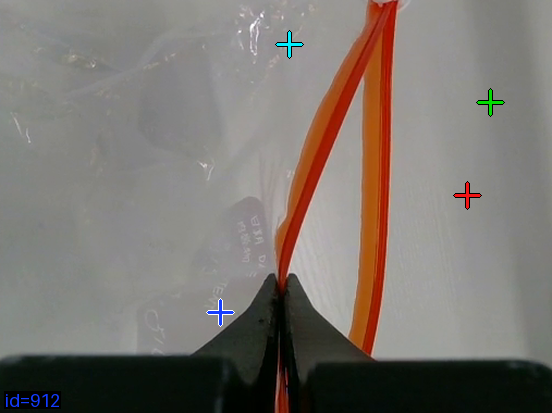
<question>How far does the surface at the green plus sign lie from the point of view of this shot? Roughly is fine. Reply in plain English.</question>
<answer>Maybe 37 centimetres.</answer>
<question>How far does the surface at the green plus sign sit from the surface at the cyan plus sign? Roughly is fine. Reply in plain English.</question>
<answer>roughly 19 centimetres</answer>
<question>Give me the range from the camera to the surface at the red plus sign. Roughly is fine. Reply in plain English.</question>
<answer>I'd say 37 centimetres.</answer>
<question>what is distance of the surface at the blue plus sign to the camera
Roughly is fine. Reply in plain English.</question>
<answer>About 31 centimetres from the camera.</answer>
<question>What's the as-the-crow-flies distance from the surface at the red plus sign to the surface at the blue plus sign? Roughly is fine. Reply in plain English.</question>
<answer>That's roughly 23 centimetres.</answer>
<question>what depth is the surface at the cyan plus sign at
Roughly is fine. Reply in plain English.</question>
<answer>32 centimetres or so.</answer>
